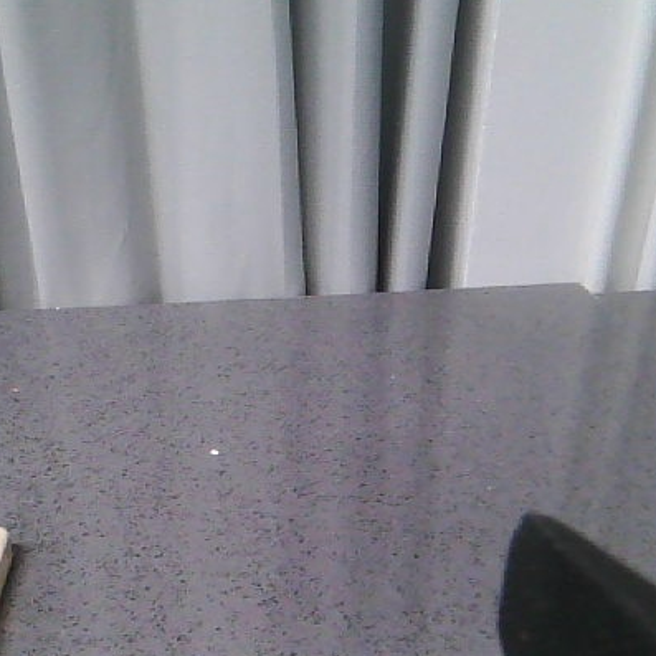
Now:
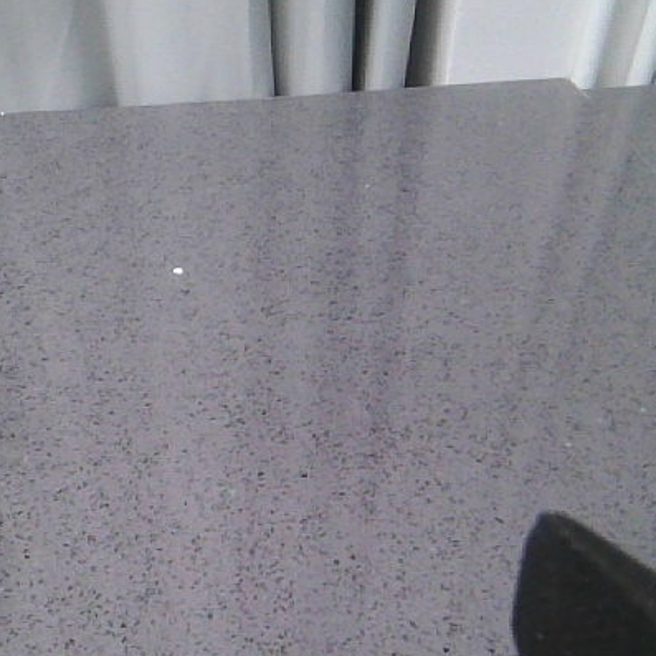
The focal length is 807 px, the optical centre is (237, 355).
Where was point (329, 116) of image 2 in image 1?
[356, 313]
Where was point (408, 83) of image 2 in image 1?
[429, 285]
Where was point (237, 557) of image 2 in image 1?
out of view
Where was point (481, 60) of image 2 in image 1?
[496, 266]
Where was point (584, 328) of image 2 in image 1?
[609, 516]
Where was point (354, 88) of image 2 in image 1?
[379, 289]
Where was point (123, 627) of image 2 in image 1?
out of view
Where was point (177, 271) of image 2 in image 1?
[214, 453]
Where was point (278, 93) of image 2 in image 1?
[309, 292]
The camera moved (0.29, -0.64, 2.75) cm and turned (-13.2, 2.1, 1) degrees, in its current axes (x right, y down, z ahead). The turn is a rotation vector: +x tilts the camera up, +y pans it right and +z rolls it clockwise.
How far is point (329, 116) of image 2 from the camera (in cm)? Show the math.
In image 1: (356, 313)
Lens distortion: small
Without the rotation = (356, 313) rotated by (13.2, -2.1, -1) degrees = (327, 120)
Parallax in y = 120 - 116 = 4 px, too small to triangulate
Estimated depth ~ 66.5 cm
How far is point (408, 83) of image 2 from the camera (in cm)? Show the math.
In image 1: (429, 285)
Lens distortion: small
Without the rotation = (429, 285) rotated by (13.2, -2.1, -1) degrees = (403, 88)
Parallax in x = 403 - 408 = -5 px, too small to triangulate
Estimated depth ~ 72.6 cm
